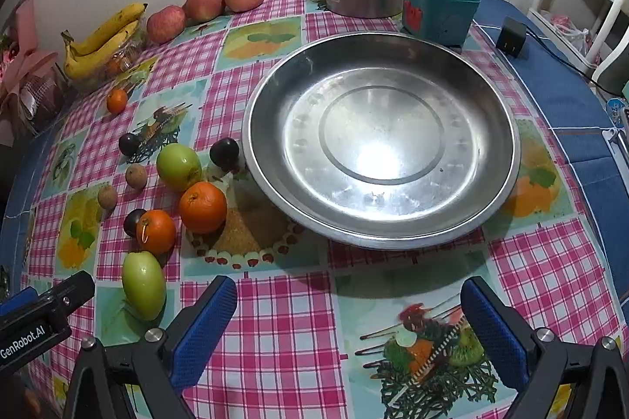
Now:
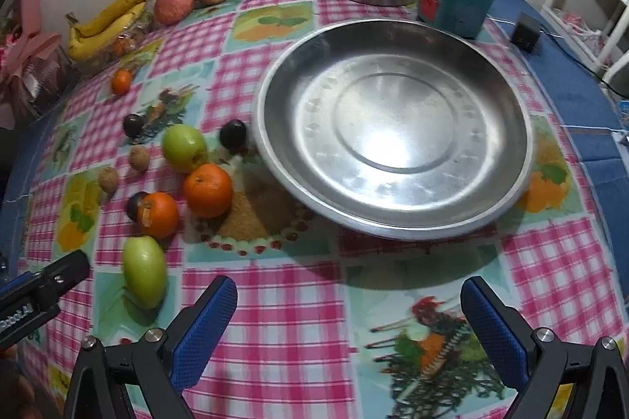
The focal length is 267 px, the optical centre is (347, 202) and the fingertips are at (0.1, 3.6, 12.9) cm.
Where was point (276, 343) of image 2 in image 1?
[271, 351]
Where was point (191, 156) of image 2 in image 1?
[186, 175]
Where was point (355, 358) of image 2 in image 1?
[346, 364]
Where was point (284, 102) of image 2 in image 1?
[272, 120]
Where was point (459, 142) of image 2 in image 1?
[446, 151]
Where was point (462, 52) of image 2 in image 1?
[446, 62]
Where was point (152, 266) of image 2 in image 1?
[151, 280]
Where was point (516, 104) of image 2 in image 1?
[501, 110]
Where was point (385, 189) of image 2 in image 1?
[372, 200]
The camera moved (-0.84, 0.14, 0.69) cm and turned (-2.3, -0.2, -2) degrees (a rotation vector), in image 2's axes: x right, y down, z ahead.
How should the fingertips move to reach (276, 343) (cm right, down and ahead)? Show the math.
In image 1: (271, 351)
Lens distortion: too large to triangulate
Depth ~ 15.0 cm
Right of the camera ~ -4.5 cm
Down from the camera ~ 9.0 cm
Offset = (right, down, depth) - fingertips = (-4.5, 9.0, 15.0) - (0.1, 3.6, 12.9) = (-4.6, 5.4, 2.1) cm
Would the fingertips close on that exact spot? no
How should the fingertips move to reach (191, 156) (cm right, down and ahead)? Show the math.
In image 1: (186, 175)
Lens distortion: too large to triangulate
Depth ~ 18.1 cm
Right of the camera ~ -12.1 cm
Down from the camera ~ -3.5 cm
Offset = (right, down, depth) - fingertips = (-12.1, -3.5, 18.1) - (0.1, 3.6, 12.9) = (-12.2, -7.1, 5.2) cm
Would the fingertips close on that exact spot? no
